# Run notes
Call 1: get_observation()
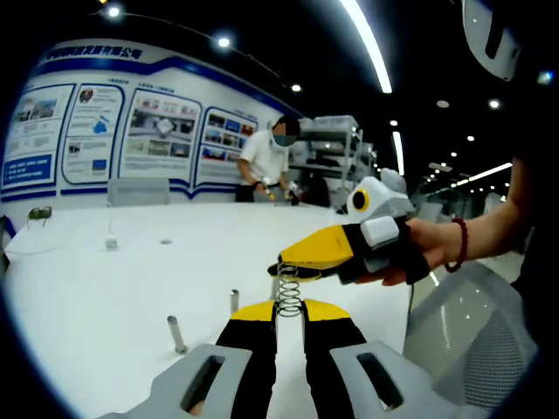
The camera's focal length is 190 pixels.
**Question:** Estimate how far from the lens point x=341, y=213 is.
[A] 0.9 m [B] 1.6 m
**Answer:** [B] 1.6 m

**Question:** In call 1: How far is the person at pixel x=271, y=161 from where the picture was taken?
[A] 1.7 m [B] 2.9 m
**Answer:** [A] 1.7 m

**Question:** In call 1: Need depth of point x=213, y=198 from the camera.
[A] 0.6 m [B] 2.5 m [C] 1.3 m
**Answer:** [B] 2.5 m

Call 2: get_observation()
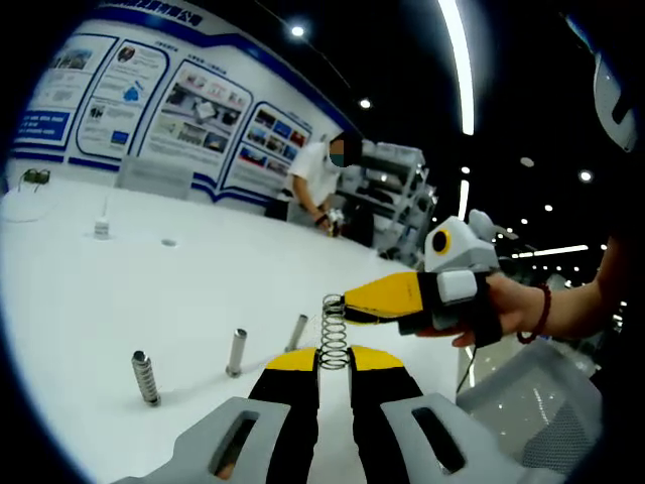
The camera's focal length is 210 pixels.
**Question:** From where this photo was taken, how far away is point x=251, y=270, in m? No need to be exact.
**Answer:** 0.5 m

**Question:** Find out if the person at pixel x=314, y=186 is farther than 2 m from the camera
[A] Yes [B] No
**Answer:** [B] No

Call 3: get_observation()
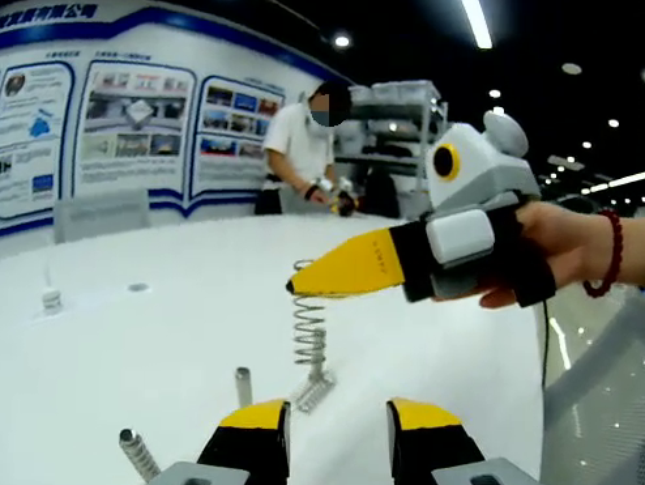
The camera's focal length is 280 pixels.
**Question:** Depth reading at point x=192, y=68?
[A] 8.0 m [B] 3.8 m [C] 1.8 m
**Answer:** [C] 1.8 m

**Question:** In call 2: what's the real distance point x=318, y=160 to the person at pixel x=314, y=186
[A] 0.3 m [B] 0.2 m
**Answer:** [B] 0.2 m

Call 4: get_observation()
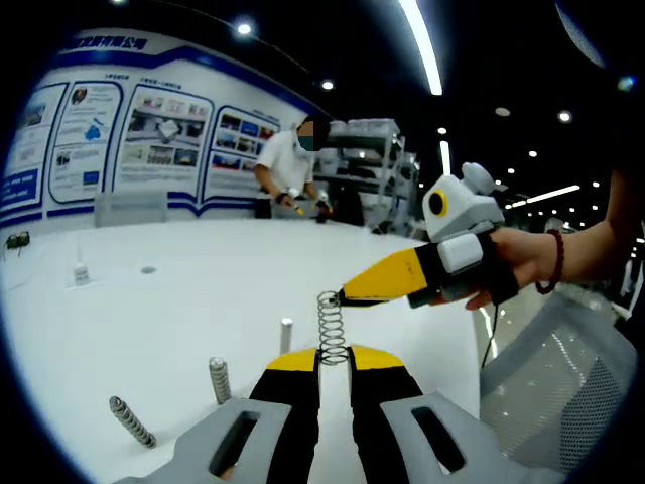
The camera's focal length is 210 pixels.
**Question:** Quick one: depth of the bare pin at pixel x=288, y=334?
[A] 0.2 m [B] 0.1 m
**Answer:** [A] 0.2 m

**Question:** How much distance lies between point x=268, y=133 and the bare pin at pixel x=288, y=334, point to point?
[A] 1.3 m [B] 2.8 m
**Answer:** [B] 2.8 m

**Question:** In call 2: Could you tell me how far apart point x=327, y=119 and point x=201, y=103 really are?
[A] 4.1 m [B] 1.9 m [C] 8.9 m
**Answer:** [B] 1.9 m

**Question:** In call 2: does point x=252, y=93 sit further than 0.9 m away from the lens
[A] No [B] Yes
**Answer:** [B] Yes

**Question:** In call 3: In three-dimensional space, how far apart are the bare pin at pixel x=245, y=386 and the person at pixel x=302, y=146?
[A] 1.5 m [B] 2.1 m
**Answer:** [A] 1.5 m

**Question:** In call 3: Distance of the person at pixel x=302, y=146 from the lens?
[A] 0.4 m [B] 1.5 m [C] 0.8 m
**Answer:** [B] 1.5 m

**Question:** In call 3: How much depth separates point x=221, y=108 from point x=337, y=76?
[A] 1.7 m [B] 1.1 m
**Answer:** [B] 1.1 m

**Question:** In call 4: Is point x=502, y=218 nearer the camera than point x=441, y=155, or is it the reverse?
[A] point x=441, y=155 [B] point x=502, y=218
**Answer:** [B] point x=502, y=218

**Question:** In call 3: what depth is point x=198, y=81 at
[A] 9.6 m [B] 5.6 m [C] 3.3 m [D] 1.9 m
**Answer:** [D] 1.9 m

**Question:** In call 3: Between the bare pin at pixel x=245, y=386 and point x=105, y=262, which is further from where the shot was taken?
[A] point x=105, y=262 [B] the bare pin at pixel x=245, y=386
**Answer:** [A] point x=105, y=262

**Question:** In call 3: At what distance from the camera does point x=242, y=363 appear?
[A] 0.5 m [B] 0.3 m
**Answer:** [B] 0.3 m

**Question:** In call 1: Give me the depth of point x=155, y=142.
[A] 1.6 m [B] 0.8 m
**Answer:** [A] 1.6 m

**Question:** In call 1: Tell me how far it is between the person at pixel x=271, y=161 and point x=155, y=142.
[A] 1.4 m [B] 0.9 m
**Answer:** [A] 1.4 m

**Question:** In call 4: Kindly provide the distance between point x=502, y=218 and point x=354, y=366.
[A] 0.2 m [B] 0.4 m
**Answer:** [A] 0.2 m

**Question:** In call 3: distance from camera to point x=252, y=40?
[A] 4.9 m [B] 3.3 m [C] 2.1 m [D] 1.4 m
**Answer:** [C] 2.1 m

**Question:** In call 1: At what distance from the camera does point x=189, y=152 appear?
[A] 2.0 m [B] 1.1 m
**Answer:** [A] 2.0 m

